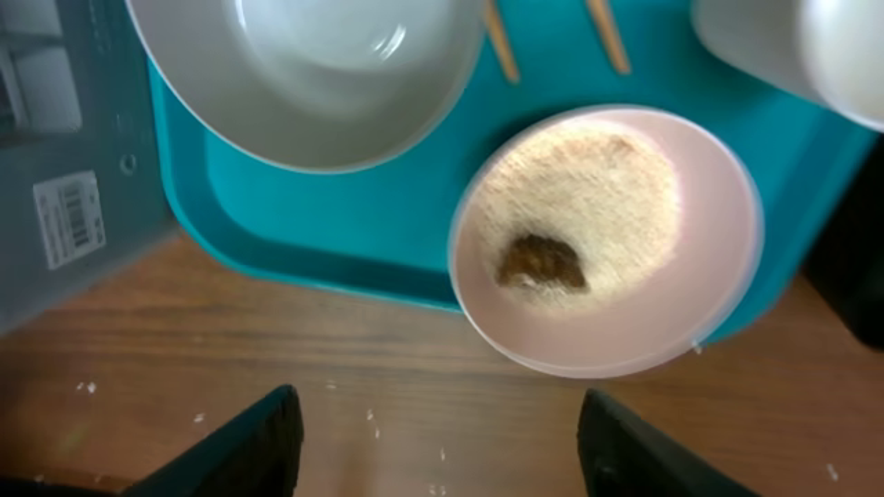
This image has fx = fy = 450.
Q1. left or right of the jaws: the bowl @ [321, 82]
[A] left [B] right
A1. [A]

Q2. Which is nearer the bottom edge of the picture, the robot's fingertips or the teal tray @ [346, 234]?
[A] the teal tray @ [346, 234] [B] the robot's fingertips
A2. [B]

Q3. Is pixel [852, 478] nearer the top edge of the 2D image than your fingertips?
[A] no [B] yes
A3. [A]

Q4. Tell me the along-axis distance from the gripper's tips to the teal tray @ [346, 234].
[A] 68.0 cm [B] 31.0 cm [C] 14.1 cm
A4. [C]

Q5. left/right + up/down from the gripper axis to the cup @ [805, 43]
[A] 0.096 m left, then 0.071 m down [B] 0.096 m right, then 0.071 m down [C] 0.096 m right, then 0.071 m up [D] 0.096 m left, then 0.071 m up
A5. [C]

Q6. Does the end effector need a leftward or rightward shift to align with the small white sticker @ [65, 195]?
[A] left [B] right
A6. [A]

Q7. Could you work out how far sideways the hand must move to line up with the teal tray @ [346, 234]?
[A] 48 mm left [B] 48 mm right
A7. [A]

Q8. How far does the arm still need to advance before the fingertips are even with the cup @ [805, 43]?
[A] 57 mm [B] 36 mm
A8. [A]

